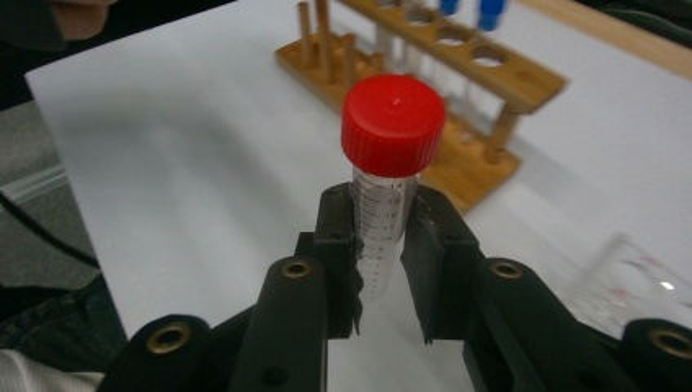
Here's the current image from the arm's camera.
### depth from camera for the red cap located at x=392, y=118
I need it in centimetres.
6 cm.

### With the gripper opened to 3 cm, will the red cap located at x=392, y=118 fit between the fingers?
Yes.

